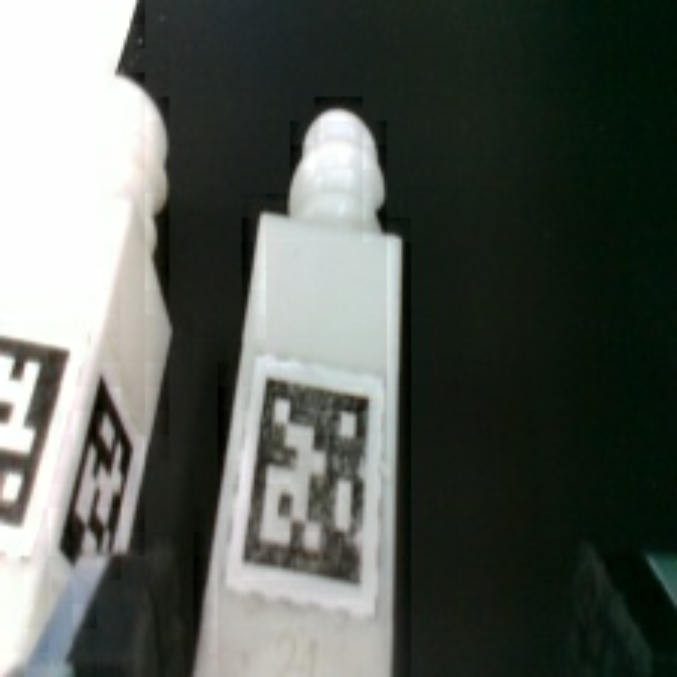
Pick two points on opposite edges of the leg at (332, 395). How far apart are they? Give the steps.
Actual size ≈ 2.8 cm
Opposite edges: (241, 393), (395, 397)
Apparent size = √((395 − 241)² + (397 − 393)²) = 154 px
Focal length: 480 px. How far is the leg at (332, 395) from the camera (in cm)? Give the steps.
Distance from the camera = focal length × actual size / apparent size = 480 × 2.8 / 154 = 8.7 cm
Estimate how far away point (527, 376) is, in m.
0.126
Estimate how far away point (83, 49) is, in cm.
15.6
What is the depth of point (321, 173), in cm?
11.3
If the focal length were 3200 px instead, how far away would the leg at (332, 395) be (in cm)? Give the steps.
Distance from the camera = focal length × actual size / apparent size = 3200 × 2.8 / 154 = 58.2 cm
